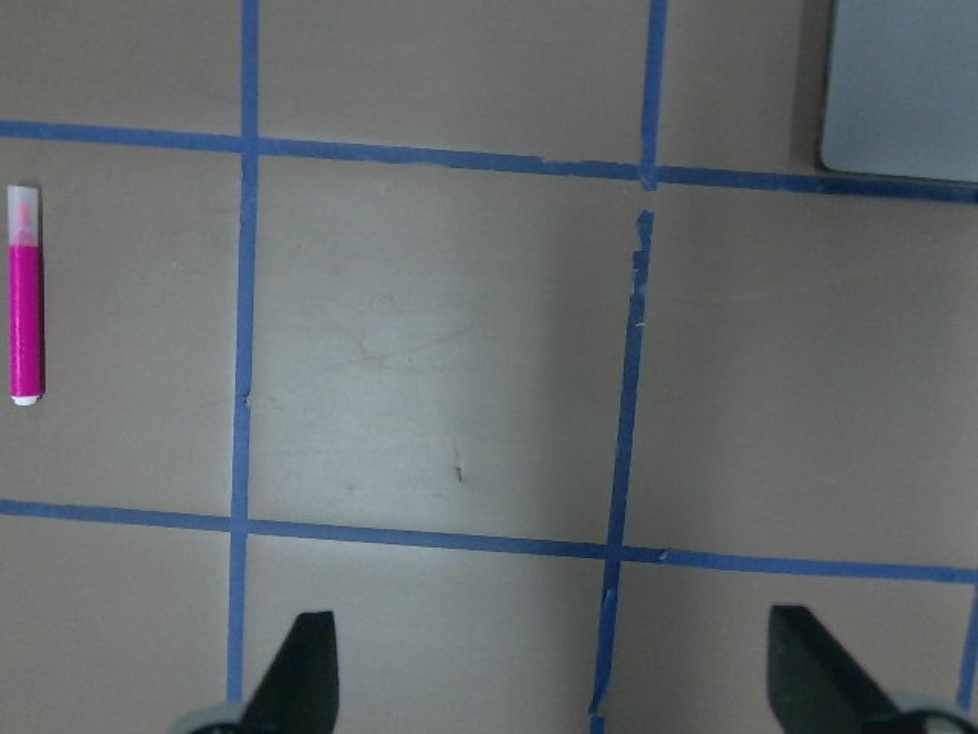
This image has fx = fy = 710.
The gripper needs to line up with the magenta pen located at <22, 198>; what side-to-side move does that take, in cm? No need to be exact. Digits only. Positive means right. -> -30
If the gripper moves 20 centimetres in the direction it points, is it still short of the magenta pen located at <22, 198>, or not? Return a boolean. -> true
